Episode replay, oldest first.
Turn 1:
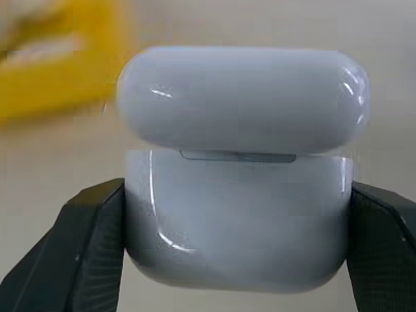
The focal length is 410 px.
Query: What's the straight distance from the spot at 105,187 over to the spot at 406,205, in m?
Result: 0.062 m
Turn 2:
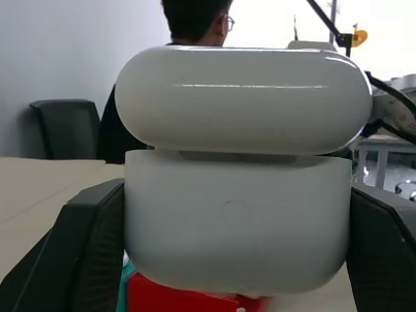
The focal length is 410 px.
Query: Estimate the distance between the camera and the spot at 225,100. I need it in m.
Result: 0.081 m
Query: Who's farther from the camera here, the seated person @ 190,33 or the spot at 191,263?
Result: The seated person @ 190,33
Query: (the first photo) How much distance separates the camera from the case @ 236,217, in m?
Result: 0.084 m
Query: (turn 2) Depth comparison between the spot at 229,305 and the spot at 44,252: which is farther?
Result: The spot at 229,305
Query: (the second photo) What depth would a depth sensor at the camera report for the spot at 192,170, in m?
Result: 0.088 m
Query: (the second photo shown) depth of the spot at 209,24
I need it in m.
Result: 0.982 m
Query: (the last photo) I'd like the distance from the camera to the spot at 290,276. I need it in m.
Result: 0.085 m
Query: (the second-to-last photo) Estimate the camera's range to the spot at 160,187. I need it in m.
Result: 0.087 m
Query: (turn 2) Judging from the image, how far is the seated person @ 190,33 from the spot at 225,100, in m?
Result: 0.948 m
